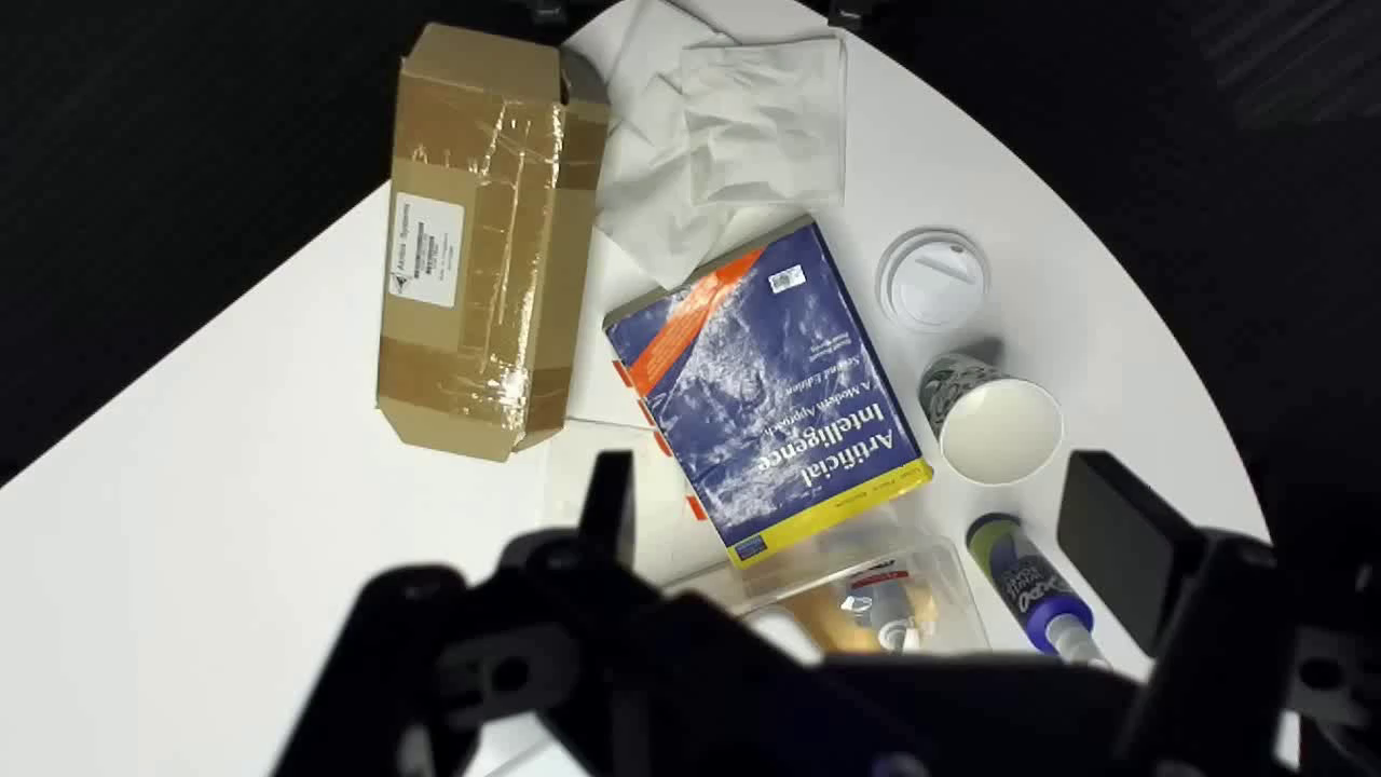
Prompt: Suppose the photo is turned upside down. Does the bottle at (1052, 613) end up nearer the bottom than the cup?
Response: no

Prompt: Which way should the camera pan to bring the cup to the centre of the view, left or right?
Response: right

Prompt: If a waterline drawn on the image rose steadily from its bottom edge, which of the bottle at (1052, 613) or the cup would it reach last?
Response: the cup

